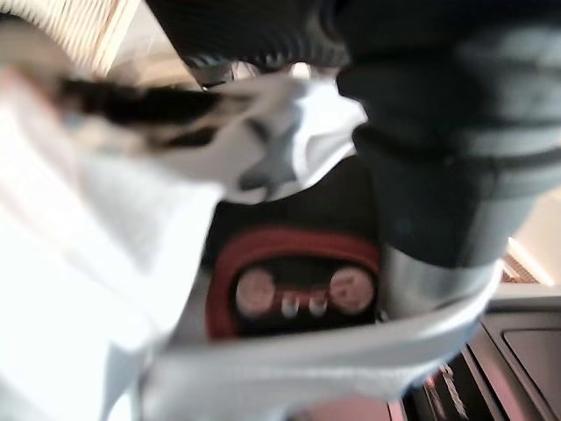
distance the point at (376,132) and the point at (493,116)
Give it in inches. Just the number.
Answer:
0.9
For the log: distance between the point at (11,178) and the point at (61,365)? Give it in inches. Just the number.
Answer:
1.9
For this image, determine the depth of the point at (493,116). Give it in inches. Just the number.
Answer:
2.0
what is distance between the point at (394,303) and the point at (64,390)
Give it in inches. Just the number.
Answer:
3.5
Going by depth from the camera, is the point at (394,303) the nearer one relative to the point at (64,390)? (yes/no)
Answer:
No
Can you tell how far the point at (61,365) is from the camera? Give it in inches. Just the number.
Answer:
2.4
